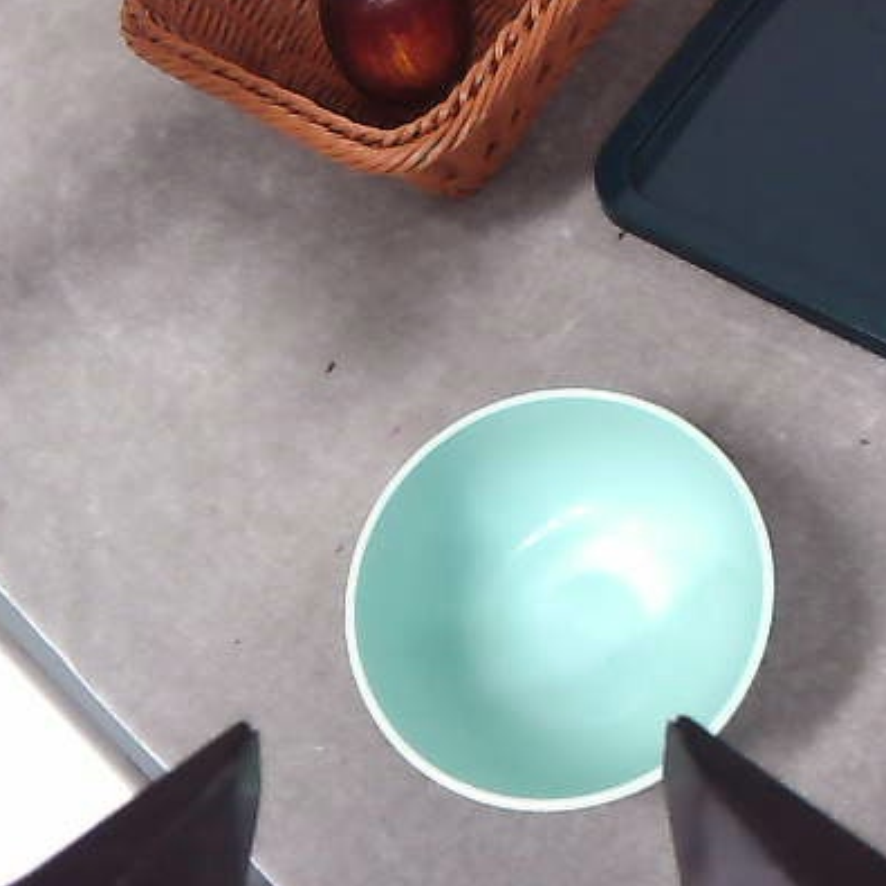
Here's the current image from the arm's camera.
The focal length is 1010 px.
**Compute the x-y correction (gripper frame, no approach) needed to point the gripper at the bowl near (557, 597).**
Move 0.033 m right and 0.076 m down.

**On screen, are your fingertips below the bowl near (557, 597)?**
Yes.

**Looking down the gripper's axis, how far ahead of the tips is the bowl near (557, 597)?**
Estimated 0.198 m.

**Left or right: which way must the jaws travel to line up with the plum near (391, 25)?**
Left.

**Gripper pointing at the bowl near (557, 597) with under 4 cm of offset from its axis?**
No

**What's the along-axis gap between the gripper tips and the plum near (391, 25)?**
It's 0.313 m.

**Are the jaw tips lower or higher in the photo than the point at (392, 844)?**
In the photo, the jaw tips appear higher than the point at (392, 844).

